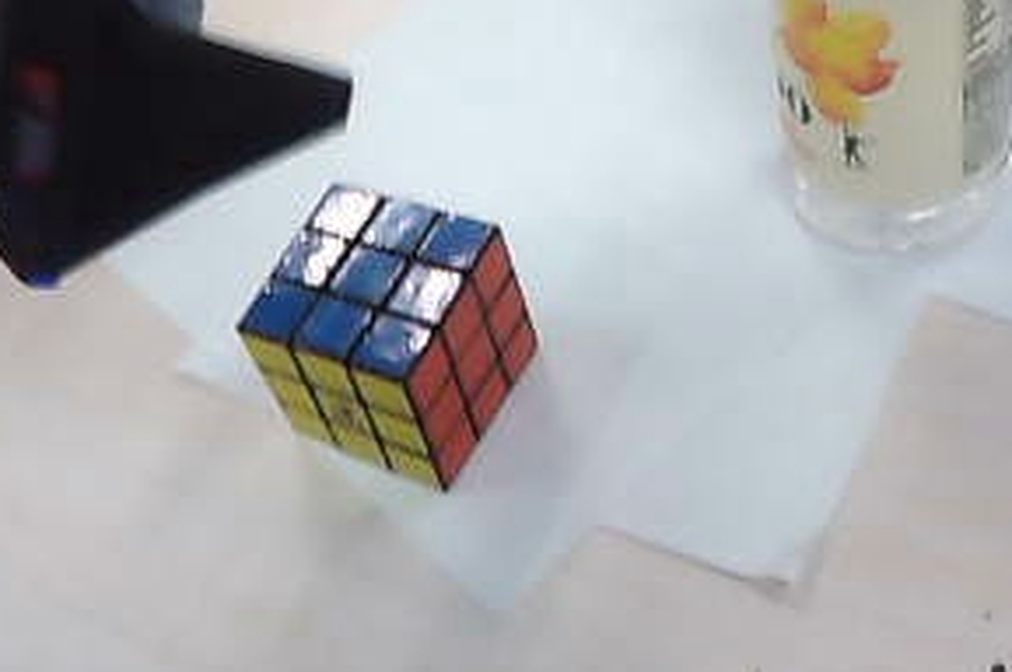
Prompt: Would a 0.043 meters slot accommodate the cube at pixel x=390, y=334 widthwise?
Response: Nope

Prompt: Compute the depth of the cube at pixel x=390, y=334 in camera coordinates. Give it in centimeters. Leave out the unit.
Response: 43.0

